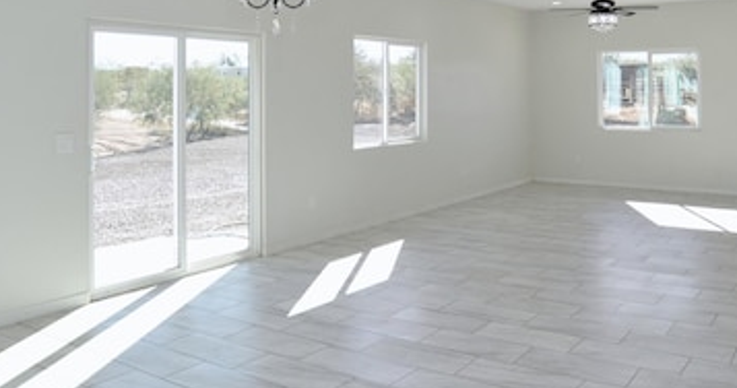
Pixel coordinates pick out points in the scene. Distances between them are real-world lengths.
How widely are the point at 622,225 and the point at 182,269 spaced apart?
14.4 ft

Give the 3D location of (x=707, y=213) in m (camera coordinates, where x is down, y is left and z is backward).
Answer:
(0.21, -3.71, -8.47)

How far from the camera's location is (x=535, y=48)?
11125 mm

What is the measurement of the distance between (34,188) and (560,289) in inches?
137

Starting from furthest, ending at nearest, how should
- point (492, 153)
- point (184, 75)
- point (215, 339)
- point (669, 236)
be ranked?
point (492, 153) > point (669, 236) > point (184, 75) > point (215, 339)

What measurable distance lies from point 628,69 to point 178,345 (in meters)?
8.22

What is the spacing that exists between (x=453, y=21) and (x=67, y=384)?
21.4 feet

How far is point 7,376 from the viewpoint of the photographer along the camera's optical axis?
12.4 feet

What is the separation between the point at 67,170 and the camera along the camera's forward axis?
490cm

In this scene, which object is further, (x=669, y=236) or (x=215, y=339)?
(x=669, y=236)

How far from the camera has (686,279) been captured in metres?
5.57

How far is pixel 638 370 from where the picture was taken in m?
3.79

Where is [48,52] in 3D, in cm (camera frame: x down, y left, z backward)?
(-87, 195, -470)

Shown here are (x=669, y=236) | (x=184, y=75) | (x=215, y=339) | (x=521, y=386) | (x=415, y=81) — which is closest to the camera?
(x=521, y=386)

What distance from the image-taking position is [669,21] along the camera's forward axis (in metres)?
10.1

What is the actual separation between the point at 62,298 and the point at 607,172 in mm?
7976

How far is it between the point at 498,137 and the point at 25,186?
6866 mm

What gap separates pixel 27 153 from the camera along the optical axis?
15.3 ft

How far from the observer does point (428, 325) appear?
4.57 m

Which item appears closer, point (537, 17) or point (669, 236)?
point (669, 236)

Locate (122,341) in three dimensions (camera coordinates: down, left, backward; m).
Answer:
(0.81, 1.35, -4.31)

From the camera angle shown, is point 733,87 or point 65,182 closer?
point 65,182

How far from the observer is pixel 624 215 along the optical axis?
27.5ft
